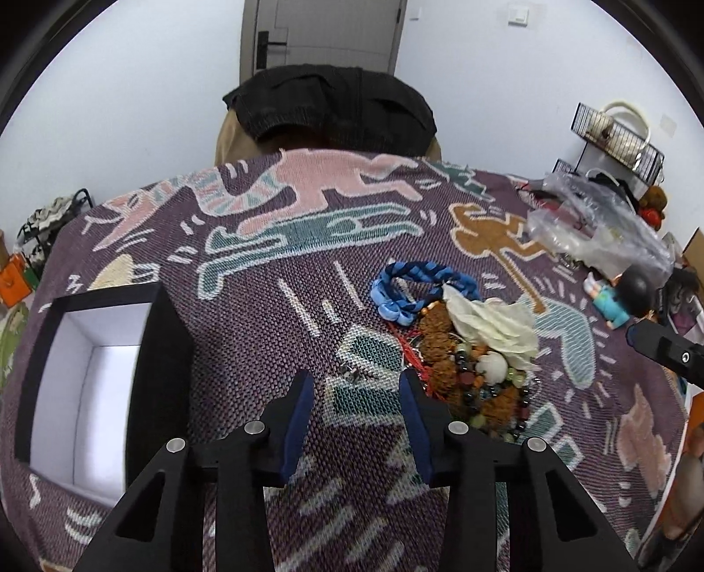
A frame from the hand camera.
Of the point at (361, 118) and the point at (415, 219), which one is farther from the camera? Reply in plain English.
It's the point at (361, 118).
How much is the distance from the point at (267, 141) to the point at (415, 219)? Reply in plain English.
Around 35.1cm, point to point.
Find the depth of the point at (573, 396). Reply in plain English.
16.2cm from the camera.
